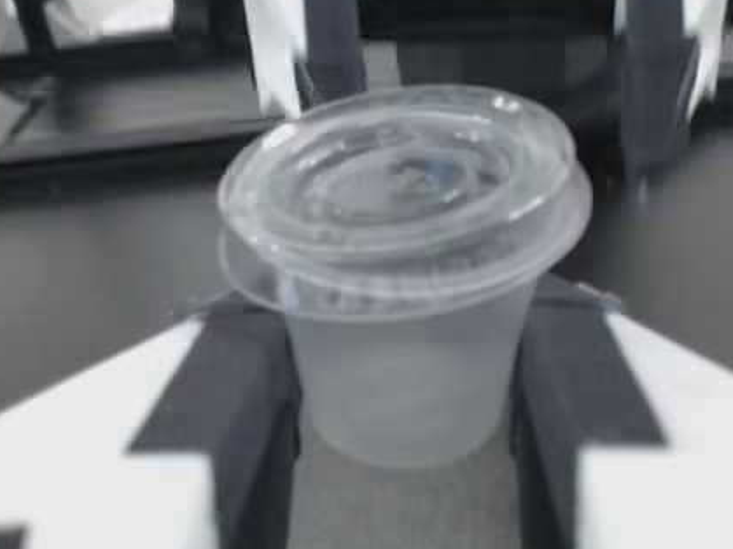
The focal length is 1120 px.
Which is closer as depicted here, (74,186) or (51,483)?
(51,483)

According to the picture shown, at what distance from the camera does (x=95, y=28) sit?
0.806m

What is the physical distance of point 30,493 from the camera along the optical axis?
0.068m

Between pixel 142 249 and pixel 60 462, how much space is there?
1.586 feet

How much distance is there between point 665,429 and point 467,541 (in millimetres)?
281

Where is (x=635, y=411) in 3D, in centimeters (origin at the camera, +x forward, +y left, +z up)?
(7.8, -1.9, -1.0)

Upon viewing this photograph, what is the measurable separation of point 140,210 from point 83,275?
0.204 feet

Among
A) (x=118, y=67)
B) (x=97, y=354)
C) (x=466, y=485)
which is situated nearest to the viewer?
(x=466, y=485)

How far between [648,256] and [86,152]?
12.56 inches

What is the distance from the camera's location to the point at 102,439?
0.075m

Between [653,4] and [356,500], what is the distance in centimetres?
21.5

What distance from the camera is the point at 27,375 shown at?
467 mm

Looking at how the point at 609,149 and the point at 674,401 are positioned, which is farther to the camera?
the point at 609,149

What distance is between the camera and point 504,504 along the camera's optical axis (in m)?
0.357

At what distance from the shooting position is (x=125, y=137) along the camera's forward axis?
62.0 centimetres

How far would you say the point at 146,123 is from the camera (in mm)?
681

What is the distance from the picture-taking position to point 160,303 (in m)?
0.499

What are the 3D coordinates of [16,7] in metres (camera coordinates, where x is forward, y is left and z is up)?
(0.762, 0.236, 0.180)

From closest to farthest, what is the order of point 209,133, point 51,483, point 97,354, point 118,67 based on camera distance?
1. point 51,483
2. point 97,354
3. point 209,133
4. point 118,67

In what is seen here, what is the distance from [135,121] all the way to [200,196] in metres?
0.128

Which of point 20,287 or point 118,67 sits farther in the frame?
point 118,67

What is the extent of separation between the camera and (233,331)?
9.9 centimetres

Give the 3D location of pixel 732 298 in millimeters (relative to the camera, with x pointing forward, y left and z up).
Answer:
(425, -140, -9)
